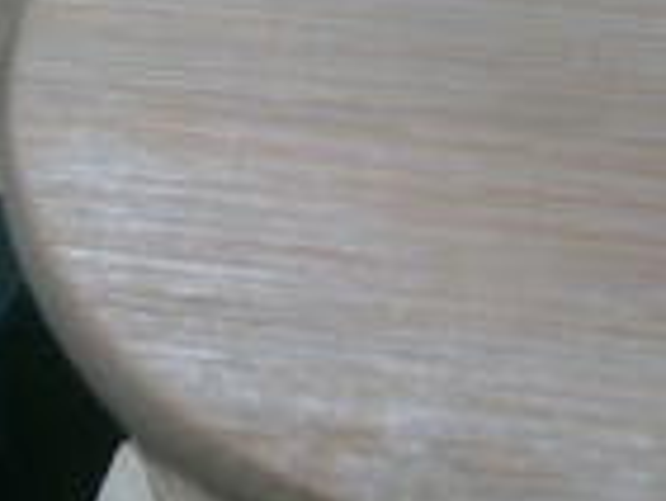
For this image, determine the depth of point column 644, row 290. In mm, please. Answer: Maybe 55 millimetres.
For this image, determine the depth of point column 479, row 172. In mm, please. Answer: Maybe 60 millimetres.
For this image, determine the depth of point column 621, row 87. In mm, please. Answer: Maybe 63 millimetres.
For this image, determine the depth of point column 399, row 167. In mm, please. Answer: Maybe 61 millimetres.
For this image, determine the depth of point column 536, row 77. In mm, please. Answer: Maybe 64 millimetres.
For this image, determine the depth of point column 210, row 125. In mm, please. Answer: Maybe 64 millimetres.
